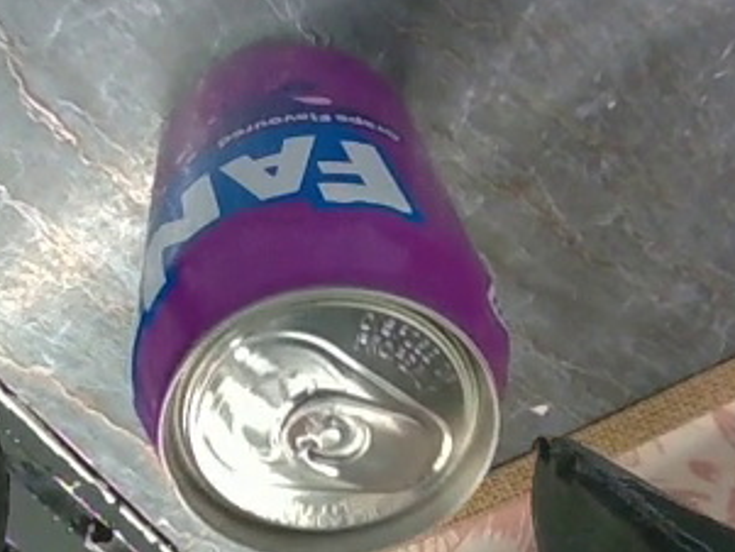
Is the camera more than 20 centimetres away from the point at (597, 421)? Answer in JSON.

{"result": true}

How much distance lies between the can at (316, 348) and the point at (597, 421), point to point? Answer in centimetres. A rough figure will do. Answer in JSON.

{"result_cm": 18}

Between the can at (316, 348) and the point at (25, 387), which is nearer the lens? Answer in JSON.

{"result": "can at (316, 348)"}

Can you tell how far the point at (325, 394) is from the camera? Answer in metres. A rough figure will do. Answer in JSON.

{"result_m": 0.15}

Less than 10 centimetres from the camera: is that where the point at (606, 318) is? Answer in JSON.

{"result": false}

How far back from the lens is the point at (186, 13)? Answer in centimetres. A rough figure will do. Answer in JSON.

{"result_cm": 23}

